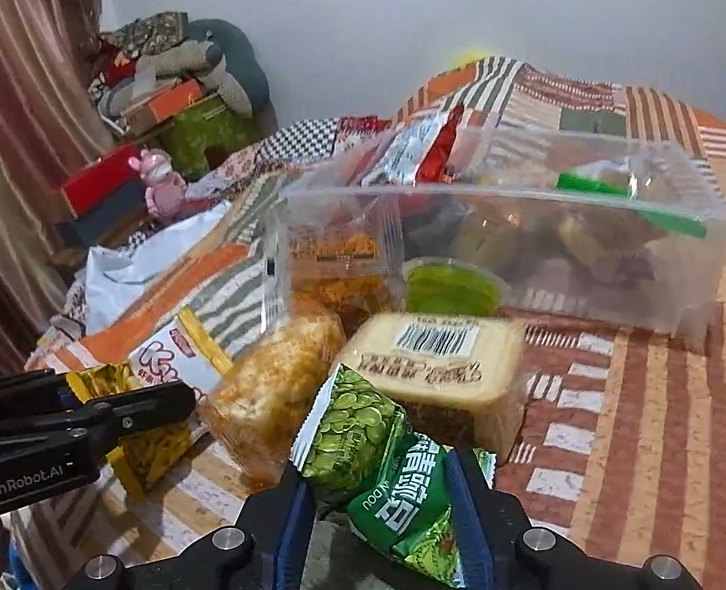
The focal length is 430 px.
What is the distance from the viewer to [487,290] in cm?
20.5

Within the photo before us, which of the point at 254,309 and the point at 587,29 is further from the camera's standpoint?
the point at 587,29

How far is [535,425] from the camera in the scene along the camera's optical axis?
165 mm

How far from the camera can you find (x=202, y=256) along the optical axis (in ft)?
1.514

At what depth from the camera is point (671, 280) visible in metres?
0.174

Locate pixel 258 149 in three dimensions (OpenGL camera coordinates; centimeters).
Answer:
(-29.6, 41.9, -116.1)

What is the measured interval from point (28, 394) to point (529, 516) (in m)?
0.229

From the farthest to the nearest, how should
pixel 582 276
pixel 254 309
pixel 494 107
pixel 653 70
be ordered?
1. pixel 653 70
2. pixel 494 107
3. pixel 254 309
4. pixel 582 276

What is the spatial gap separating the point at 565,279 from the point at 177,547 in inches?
8.77

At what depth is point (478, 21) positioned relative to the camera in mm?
1262

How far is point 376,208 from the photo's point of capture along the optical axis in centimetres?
23.1

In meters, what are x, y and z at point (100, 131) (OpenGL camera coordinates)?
(-1.109, 0.734, -1.500)

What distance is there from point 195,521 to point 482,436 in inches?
4.82

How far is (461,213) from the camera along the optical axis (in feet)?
0.701

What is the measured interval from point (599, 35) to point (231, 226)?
141.8 centimetres

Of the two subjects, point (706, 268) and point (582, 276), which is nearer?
point (706, 268)

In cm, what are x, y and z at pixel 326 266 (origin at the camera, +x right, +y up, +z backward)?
(-2.0, 1.6, -23.0)

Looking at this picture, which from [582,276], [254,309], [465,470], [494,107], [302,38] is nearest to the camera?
[465,470]

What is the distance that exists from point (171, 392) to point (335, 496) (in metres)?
0.110

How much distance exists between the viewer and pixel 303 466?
0.099m

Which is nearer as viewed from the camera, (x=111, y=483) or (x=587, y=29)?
(x=111, y=483)

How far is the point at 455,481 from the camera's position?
0.097 meters

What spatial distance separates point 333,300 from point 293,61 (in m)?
1.694
